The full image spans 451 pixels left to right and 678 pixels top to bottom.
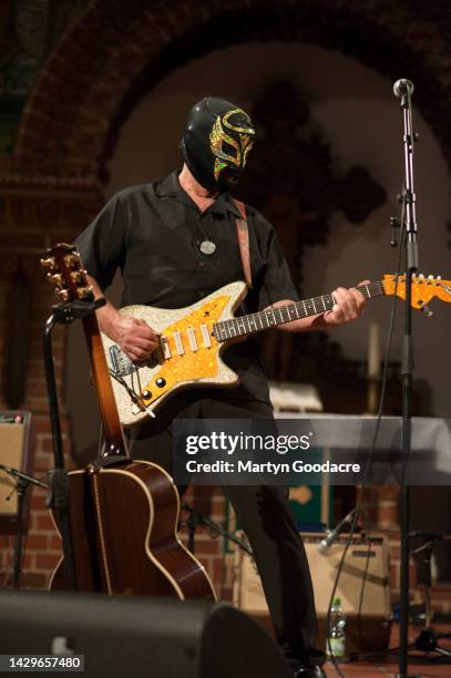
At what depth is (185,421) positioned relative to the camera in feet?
9.62

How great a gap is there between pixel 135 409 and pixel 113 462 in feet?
1.36

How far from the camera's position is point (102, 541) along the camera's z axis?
2.49 meters

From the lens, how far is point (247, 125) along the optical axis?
3.07m

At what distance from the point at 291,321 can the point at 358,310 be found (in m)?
0.22

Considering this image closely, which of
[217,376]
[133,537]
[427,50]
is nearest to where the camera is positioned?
[133,537]

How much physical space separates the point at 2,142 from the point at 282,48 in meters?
2.09

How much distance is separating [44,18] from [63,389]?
8.28ft

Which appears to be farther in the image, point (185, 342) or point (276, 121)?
point (276, 121)

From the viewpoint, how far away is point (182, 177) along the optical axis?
3.27m

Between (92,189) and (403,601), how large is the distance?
171 inches

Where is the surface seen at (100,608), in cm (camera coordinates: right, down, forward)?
(-22, 47, 168)

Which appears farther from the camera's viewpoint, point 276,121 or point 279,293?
point 276,121

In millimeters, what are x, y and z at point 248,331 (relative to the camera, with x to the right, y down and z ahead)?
(72, -22, 2992)

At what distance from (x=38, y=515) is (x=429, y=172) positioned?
354cm

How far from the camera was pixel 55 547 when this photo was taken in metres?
6.12

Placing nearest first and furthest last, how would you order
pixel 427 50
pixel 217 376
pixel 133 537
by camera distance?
pixel 133 537 → pixel 217 376 → pixel 427 50

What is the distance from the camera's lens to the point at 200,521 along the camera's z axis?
4148 millimetres

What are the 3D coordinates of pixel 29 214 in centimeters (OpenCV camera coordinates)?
(-129, -82, 636)

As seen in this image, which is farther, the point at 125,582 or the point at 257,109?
the point at 257,109

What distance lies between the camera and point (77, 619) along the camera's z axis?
5.52 feet

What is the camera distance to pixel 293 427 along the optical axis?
12.3 ft

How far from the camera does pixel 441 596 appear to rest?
19.6 feet
